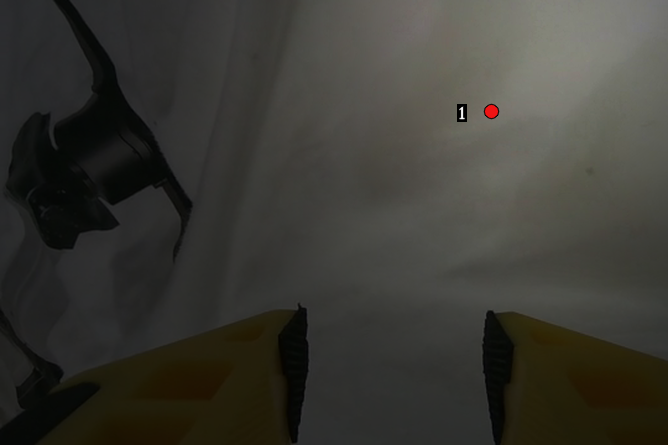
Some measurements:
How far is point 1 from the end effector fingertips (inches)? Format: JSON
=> {"value_in": 2.0}
